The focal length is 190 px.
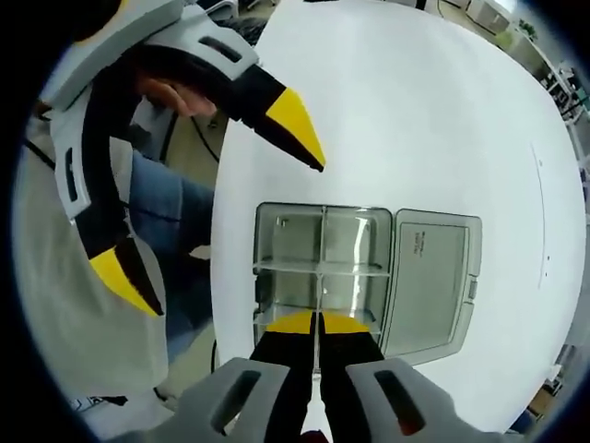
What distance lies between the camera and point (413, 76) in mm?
206

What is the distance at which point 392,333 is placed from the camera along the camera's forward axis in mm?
165

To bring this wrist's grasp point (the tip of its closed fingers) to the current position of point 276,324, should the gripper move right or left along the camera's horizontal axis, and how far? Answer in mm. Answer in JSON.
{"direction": "left", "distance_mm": 28}

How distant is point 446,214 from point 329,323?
15.6cm

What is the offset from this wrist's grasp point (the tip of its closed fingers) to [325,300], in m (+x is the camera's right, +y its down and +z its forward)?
(0.006, 0.026, 0.069)

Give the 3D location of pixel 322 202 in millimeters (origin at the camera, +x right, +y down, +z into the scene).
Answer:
(13, -23, 206)

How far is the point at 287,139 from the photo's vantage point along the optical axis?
98 millimetres

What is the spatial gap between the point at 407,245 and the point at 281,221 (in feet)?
0.43

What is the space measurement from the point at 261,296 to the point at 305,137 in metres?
0.14

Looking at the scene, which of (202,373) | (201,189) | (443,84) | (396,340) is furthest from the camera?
(202,373)

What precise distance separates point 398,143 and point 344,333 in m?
0.21

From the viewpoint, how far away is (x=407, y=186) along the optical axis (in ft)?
0.65

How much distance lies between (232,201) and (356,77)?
0.24m

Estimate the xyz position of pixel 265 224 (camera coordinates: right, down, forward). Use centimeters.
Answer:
(-4.2, 0.1, 18.1)

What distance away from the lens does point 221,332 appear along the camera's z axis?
20.8cm

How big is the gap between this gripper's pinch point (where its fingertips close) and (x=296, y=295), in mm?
80

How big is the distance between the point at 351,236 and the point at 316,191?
61 mm

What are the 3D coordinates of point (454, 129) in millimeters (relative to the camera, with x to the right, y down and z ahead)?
(206, -133, 194)

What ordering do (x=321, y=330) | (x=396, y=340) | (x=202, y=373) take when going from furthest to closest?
(x=202, y=373) > (x=396, y=340) > (x=321, y=330)

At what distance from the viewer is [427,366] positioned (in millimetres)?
174

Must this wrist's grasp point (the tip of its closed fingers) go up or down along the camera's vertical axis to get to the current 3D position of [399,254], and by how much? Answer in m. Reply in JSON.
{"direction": "up", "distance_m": 0.027}

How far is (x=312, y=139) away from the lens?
0.10 m

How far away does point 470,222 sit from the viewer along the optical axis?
160mm

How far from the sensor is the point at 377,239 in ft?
0.63

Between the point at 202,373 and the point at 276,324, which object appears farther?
the point at 202,373

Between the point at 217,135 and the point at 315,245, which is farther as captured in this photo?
the point at 217,135

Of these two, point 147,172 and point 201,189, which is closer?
point 147,172
